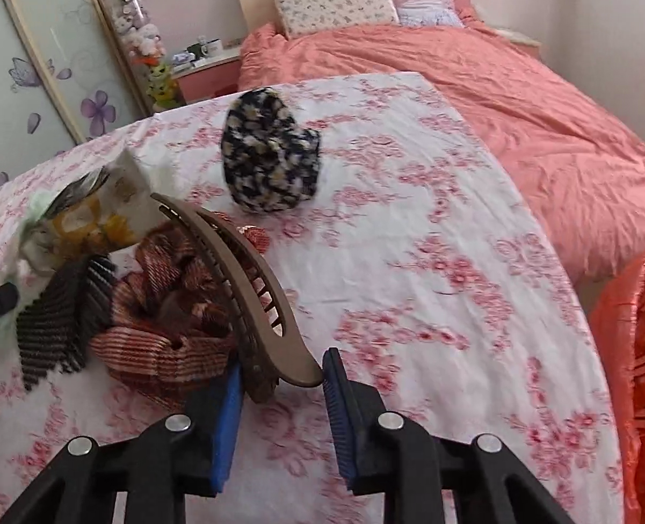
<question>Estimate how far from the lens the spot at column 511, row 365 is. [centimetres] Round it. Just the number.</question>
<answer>12</answer>
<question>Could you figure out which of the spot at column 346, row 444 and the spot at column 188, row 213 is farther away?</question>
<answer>spot at column 188, row 213</answer>
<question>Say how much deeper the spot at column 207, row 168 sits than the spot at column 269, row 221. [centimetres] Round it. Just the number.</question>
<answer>5</answer>
